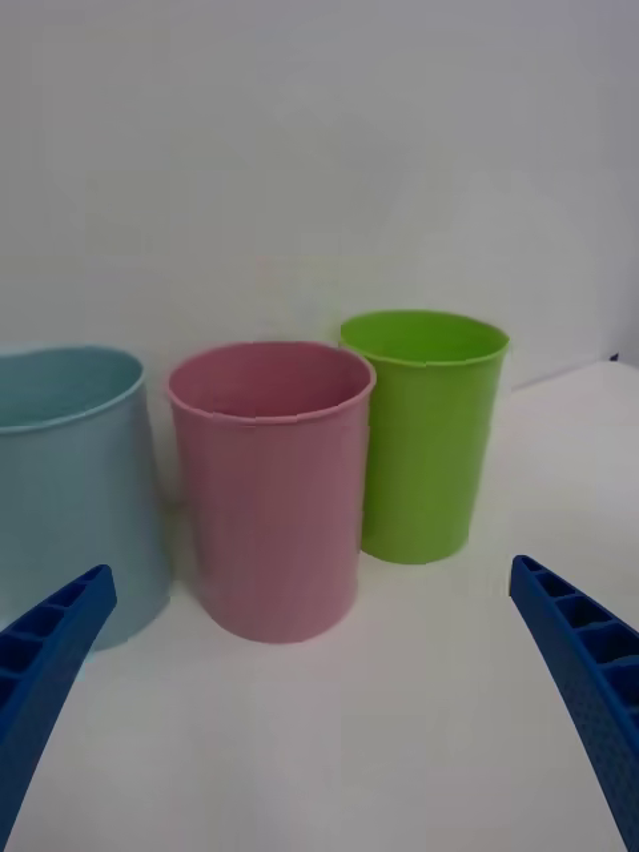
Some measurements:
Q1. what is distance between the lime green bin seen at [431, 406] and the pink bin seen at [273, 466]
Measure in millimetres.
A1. 162 mm

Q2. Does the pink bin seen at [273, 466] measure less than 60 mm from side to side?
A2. No

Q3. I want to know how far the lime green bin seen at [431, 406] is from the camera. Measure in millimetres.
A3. 449 mm

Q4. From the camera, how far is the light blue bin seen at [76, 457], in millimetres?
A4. 367 mm

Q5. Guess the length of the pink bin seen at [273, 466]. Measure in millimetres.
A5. 265 mm

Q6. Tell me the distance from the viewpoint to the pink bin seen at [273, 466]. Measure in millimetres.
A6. 361 mm

